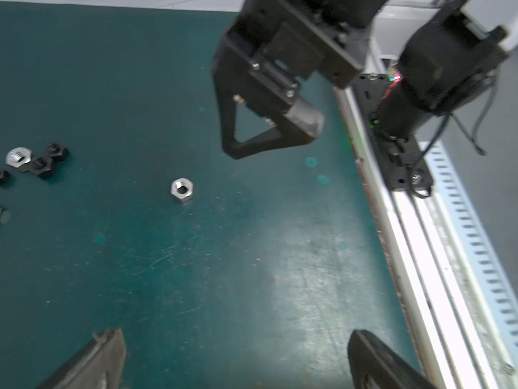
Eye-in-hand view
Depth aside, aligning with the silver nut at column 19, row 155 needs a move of 25 cm left and 1 cm up.
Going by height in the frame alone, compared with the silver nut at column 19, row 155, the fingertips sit lower.
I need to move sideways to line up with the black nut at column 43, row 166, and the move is 22 cm left.
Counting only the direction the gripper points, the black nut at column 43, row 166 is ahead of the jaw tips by 21 cm.
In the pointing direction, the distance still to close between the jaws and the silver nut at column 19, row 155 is 21 cm.
